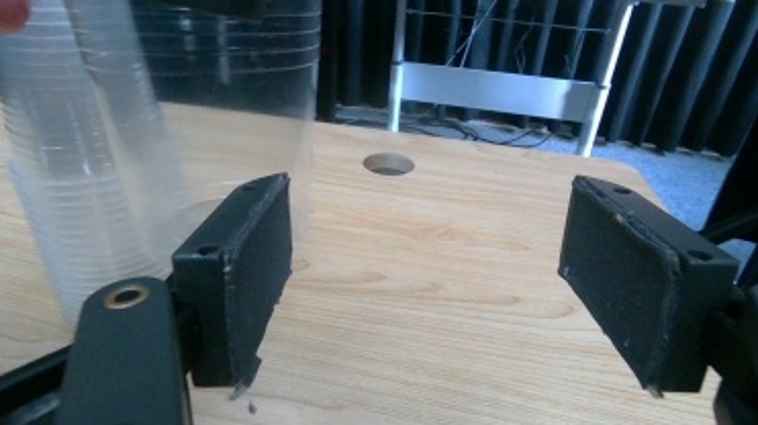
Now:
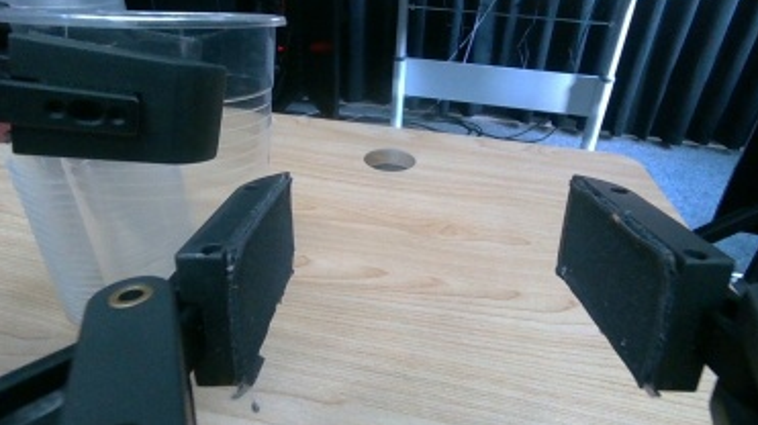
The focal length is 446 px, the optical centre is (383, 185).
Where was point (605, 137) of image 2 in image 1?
[600, 144]
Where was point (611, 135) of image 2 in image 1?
[606, 142]
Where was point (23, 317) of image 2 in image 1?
[19, 319]
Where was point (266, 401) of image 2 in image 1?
[265, 406]
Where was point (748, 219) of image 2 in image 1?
[741, 226]
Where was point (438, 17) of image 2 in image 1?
[435, 21]
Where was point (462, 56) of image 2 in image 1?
[459, 60]
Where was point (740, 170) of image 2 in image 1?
[732, 177]
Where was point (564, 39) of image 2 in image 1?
[561, 46]
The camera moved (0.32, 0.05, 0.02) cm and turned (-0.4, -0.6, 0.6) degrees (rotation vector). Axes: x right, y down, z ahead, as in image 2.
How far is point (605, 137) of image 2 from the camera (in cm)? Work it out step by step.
In image 1: (600, 144)
Lens distortion: small
Corrected for the turn = (600, 144) rotated by (0.4, 0.6, -0.6) degrees = (605, 138)
Parallax in y = 138 - 137 = 1 px, too small to triangulate
Estimated depth ≈ 208.5 cm
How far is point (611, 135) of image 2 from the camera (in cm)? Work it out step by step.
In image 1: (606, 142)
Lens distortion: small
Corrected for the turn = (606, 142) rotated by (0.4, 0.6, -0.6) degrees = (612, 136)
Parallax in x = 612 - 611 = 1 px, too small to triangulate
Estimated depth ≈ 210.6 cm
